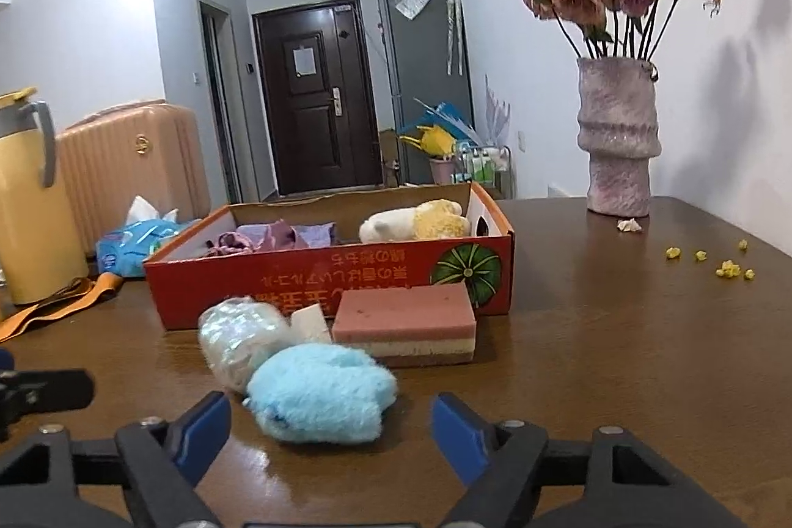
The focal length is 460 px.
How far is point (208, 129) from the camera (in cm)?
331.1
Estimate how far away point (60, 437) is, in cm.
7.6
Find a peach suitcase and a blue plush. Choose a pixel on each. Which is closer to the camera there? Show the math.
Peach suitcase: at (142, 148), depth ≈ 63.1 cm
Blue plush: at (312, 391), depth ≈ 24.3 cm
Comparison: 24.3 < 63.1
Closer: blue plush
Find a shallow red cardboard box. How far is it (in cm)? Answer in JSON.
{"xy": [186, 280], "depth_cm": 39.2}
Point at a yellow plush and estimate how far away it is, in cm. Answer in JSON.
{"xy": [438, 217], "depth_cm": 46.3}
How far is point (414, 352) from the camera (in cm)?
30.7
